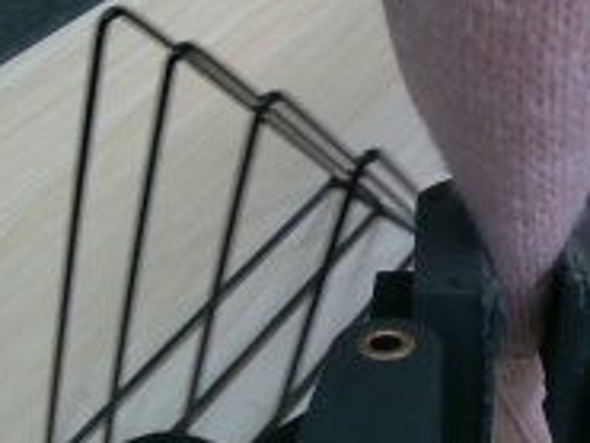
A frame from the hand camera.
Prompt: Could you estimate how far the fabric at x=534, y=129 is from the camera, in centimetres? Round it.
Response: 7cm from the camera.

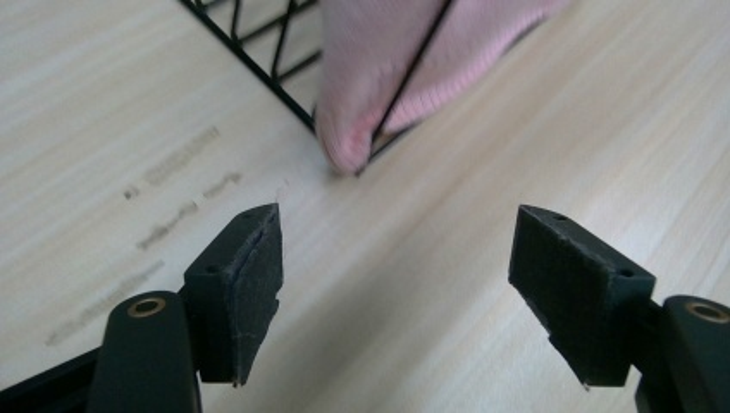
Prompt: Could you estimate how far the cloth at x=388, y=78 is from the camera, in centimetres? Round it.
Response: 13cm from the camera.

